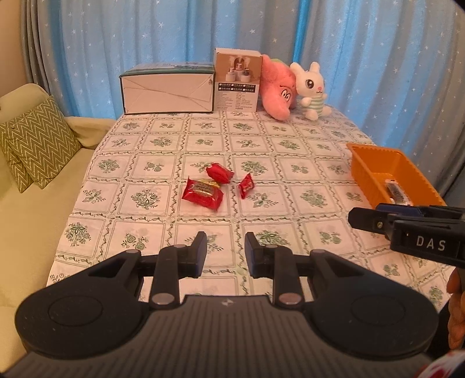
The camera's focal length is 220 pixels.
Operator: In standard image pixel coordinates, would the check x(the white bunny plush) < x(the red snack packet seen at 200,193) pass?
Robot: No
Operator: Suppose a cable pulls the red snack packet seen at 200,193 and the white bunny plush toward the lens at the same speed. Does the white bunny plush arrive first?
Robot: No
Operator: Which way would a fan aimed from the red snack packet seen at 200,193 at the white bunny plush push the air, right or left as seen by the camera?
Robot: Right
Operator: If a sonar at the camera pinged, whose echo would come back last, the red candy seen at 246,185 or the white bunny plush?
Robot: The white bunny plush
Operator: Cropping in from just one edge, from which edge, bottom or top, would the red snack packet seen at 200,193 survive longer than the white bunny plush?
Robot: Top
